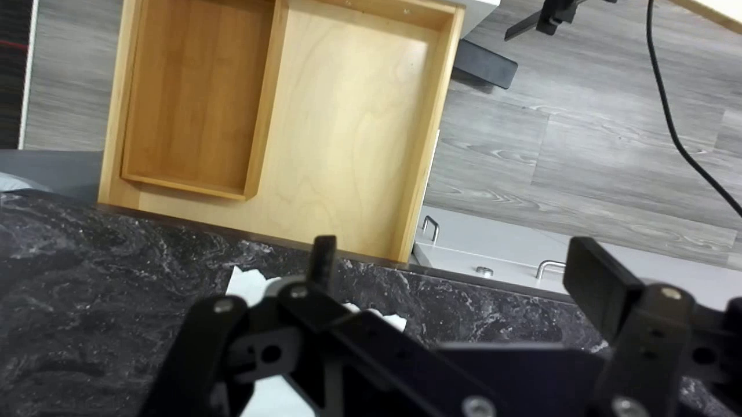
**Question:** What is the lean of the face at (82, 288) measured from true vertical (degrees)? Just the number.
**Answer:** 90

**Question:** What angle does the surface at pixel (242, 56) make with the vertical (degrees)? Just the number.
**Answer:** 89

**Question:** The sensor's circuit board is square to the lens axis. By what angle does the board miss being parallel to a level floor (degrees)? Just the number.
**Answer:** 9

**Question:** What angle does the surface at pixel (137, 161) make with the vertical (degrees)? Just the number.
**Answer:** 9

